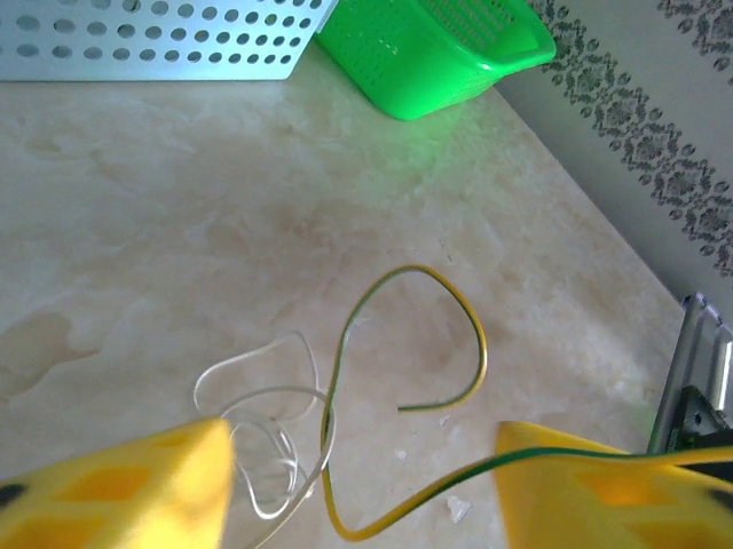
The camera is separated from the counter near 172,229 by 0.236 metres.
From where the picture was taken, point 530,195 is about 0.483 metres away.
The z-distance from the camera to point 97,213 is 0.219 metres.
